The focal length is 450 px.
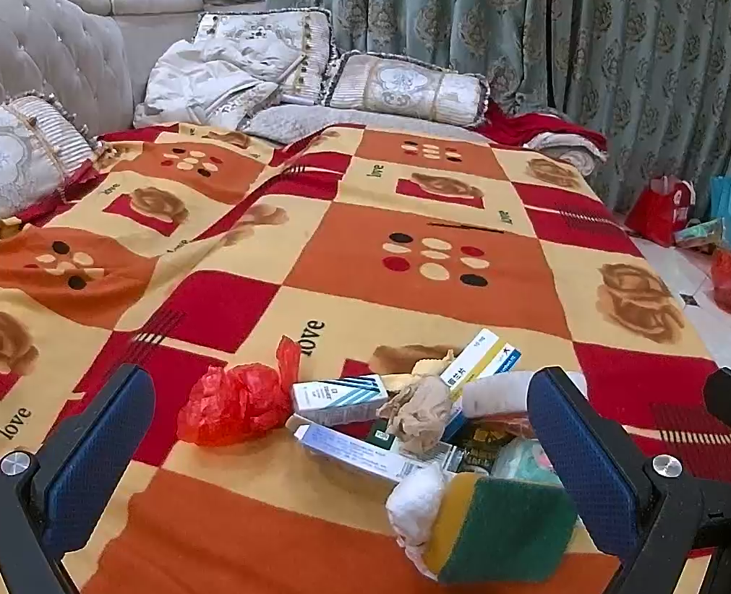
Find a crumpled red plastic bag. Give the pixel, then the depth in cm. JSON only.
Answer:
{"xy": [236, 403], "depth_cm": 30.4}

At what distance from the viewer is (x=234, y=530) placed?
26.1cm

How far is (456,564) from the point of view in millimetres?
211

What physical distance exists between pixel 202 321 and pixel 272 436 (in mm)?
163

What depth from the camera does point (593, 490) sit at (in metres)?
0.080

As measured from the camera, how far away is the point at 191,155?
104.2 cm

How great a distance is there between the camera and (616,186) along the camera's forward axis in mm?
2101

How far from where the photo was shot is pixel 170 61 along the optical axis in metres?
1.539

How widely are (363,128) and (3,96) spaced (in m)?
0.982

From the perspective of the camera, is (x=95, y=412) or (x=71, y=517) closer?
(x=71, y=517)

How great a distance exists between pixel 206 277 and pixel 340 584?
37.3 cm

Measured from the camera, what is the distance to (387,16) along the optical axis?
1.719 metres

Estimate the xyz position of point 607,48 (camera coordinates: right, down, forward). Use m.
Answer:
(1.238, -1.191, 1.730)

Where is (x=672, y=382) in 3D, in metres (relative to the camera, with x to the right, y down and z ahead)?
(0.350, 0.107, 0.415)

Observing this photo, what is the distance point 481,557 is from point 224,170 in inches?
40.83

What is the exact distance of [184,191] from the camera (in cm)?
92.1

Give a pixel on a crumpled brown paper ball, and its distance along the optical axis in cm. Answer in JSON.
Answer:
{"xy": [424, 414], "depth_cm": 29.3}

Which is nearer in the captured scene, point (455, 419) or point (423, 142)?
point (455, 419)

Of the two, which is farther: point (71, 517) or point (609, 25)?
point (609, 25)
